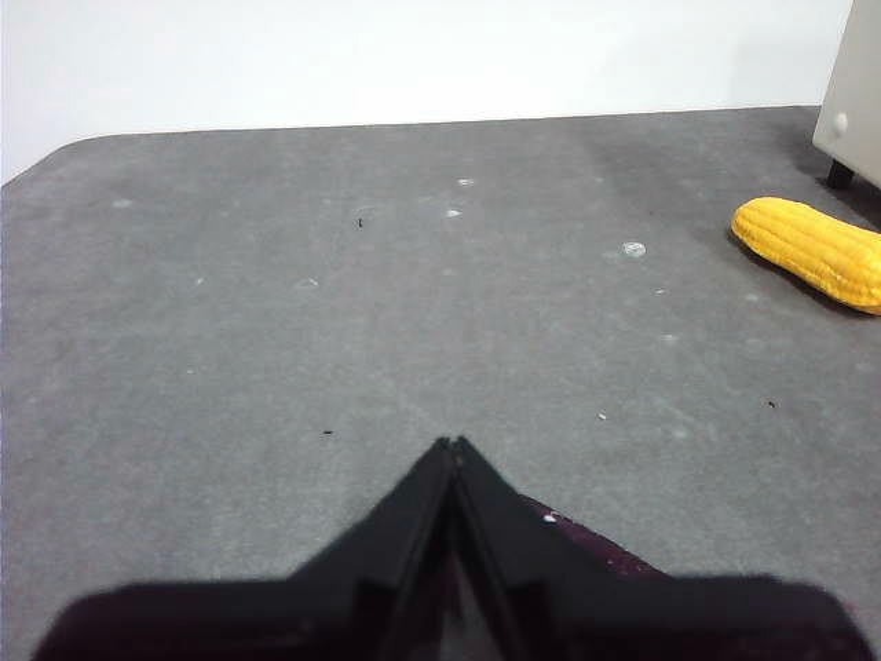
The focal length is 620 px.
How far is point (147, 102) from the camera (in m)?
0.695
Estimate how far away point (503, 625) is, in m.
0.075
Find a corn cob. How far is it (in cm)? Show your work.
Pixel: (812, 251)
Opposite edges: (800, 280), (827, 213)
Size in the image = √((827 - 800)² + (280 - 213)²) = 72 px
Real size ≈ 4.8 cm
Distance from the camera = focal length × real size / size in the image = 620 × 4.8 / 72 = 41.3 cm
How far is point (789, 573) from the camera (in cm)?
23.5
